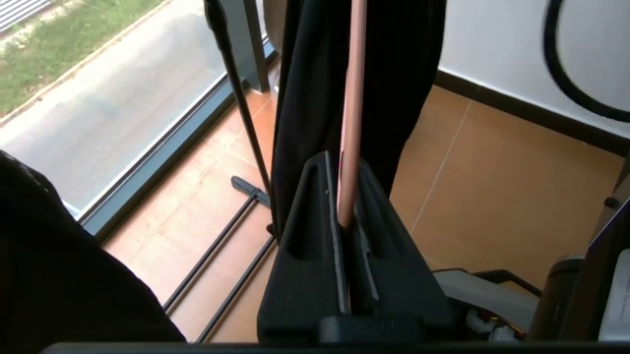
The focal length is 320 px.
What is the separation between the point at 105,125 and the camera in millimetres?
1129

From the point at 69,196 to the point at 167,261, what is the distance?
42.8 cm

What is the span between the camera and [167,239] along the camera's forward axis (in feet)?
3.774

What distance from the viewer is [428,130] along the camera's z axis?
1.335 metres

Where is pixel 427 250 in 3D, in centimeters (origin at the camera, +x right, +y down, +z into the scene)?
(39.0, 24.9, 108.3)

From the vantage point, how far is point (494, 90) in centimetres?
130.1

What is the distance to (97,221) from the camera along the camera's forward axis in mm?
1154

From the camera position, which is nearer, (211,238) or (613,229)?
(613,229)

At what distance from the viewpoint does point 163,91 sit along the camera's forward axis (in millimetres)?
1276

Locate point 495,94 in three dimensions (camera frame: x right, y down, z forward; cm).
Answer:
(75.6, -34.2, 131.0)

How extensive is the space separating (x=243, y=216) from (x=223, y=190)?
0.143 metres

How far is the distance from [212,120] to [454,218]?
3.527 feet

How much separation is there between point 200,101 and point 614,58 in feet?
5.031

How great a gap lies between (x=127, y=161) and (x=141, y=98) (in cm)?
26.3

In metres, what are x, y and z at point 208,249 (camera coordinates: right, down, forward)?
(-0.370, 0.255, 1.124)

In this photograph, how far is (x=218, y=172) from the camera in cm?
129.7

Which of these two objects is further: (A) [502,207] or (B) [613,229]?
(A) [502,207]

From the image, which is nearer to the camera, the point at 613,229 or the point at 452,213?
the point at 613,229

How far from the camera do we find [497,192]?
1174 mm

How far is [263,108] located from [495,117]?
3.344ft

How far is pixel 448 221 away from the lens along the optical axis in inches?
44.21
